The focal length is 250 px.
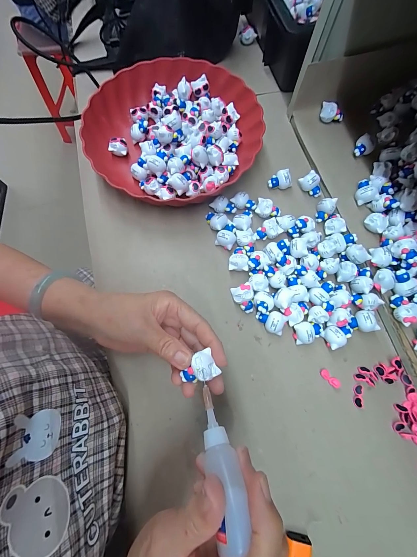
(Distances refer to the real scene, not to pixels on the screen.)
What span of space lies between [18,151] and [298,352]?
1.930 metres

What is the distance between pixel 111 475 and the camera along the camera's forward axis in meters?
0.211

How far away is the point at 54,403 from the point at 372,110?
0.551m

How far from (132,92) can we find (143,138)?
0.076 m

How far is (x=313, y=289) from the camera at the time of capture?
0.979 ft

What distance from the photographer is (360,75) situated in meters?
0.341

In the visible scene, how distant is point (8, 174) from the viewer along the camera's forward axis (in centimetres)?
151.3

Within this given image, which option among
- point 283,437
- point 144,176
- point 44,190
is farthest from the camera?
point 44,190

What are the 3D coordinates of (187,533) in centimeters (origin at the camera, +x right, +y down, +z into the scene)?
(-1.2, 14.5, 14.0)

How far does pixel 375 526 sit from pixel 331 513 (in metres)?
0.043

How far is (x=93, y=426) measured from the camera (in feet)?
0.688

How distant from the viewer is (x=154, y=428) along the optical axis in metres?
0.271

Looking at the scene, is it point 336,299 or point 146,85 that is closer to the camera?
point 336,299

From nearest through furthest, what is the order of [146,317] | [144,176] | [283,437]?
1. [146,317]
2. [283,437]
3. [144,176]

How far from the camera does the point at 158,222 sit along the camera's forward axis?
0.345 meters

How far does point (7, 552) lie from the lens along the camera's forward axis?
0.146 meters

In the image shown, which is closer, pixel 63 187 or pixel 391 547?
pixel 391 547

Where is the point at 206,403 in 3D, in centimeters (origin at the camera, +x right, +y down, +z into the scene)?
(-0.2, 9.6, 18.9)

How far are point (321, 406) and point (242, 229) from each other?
0.229 m

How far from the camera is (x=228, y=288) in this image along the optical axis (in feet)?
1.030

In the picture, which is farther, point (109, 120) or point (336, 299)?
point (109, 120)

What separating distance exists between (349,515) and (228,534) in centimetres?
19.9

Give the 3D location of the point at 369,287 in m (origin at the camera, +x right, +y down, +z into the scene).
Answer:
(0.195, 0.011, 0.296)
